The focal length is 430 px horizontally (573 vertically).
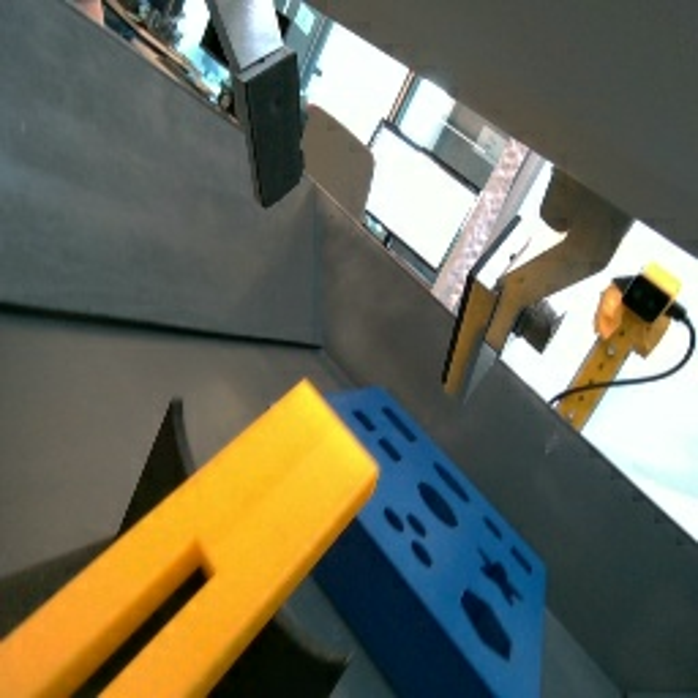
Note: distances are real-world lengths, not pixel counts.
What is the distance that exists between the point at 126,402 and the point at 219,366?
0.406 ft

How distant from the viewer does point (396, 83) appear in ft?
15.776

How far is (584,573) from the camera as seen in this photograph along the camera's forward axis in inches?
19.26

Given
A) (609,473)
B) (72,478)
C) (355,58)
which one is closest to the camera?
(72,478)

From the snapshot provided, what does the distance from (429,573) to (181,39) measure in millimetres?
4029

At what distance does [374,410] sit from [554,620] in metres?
0.285

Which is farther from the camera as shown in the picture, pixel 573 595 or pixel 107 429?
pixel 573 595

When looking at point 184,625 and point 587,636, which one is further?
point 587,636

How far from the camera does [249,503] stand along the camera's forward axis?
0.177m

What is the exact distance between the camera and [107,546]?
214 millimetres

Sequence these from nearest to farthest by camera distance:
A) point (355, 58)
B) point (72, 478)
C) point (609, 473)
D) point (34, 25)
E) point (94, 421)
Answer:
point (72, 478)
point (94, 421)
point (34, 25)
point (609, 473)
point (355, 58)

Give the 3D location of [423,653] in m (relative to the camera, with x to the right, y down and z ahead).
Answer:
(0.052, 0.142, 0.263)

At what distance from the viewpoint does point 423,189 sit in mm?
2449

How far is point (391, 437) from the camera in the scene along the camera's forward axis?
1.396 ft

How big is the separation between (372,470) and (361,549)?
10.6 cm

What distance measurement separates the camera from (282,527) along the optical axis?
6.85 inches

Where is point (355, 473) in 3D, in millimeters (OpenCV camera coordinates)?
(7, 42, 191)

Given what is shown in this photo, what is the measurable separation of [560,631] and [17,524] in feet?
1.703

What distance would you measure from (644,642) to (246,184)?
605 mm

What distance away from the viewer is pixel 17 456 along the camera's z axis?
0.742 feet

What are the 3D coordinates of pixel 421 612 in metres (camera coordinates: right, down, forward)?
(0.050, 0.123, 0.264)

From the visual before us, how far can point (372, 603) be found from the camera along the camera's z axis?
0.916ft

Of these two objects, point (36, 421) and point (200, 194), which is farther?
point (200, 194)
